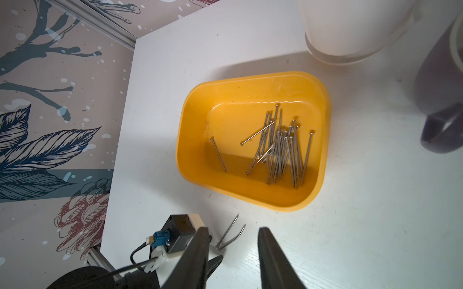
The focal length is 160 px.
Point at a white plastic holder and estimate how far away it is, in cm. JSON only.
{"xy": [351, 24], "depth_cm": 15.5}
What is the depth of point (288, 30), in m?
0.284
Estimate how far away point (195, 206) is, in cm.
34.7
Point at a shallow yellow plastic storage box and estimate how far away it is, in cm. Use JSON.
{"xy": [250, 77], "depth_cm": 23.5}
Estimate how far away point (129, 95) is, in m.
0.552
